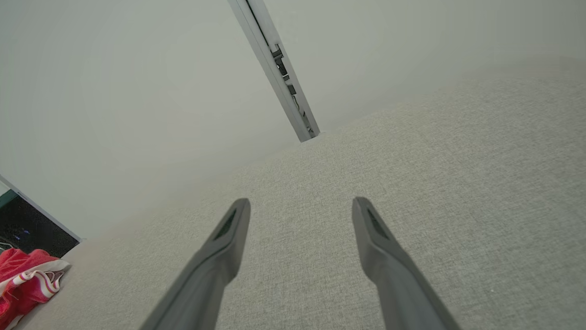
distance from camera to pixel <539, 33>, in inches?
~23.0 inches
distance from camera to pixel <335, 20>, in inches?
~23.8 inches
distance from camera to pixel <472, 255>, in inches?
~6.4 inches
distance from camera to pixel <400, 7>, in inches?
~22.9 inches
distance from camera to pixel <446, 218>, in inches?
~7.6 inches
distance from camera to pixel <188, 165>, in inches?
~31.7 inches
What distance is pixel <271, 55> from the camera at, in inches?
~25.6 inches
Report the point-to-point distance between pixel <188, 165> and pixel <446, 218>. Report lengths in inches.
~30.0 inches
